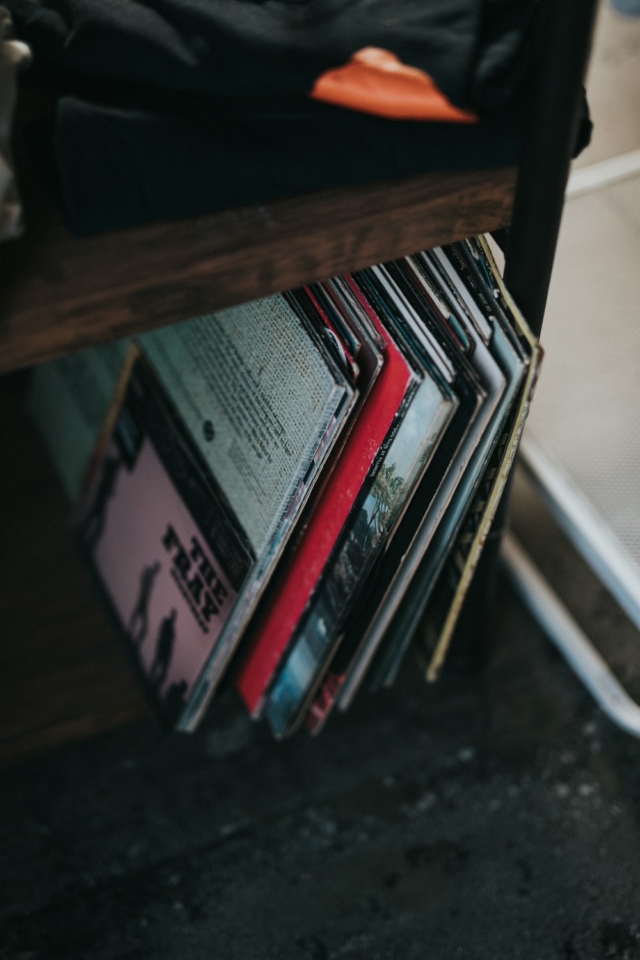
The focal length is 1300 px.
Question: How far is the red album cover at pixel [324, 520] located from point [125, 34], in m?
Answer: Approximately 0.385 m.

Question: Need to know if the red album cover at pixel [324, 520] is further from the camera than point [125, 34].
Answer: Yep.

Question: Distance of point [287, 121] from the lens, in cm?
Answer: About 83.4 cm from the camera.

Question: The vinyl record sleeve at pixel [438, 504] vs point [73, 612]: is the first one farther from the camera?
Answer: Nope.

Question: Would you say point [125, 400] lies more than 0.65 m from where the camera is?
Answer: Yep.

